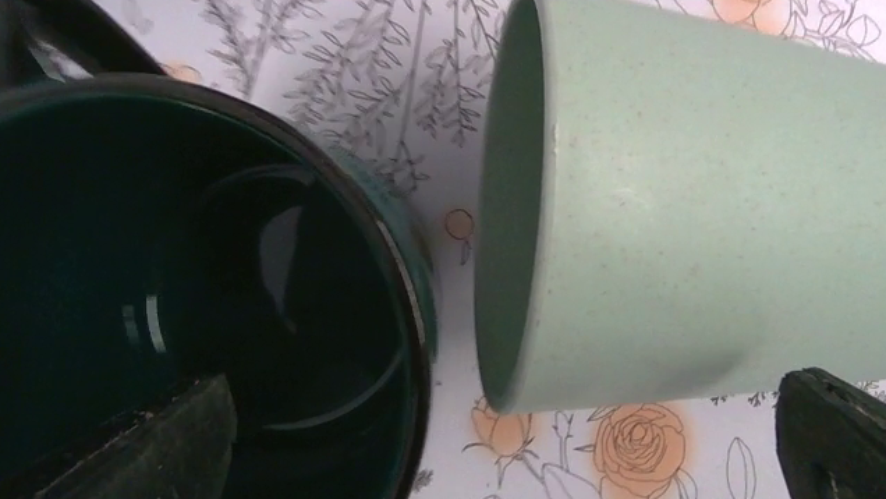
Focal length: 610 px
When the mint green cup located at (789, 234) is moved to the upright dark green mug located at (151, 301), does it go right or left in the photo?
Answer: left
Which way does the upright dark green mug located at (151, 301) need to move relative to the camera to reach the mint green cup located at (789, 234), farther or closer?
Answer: closer
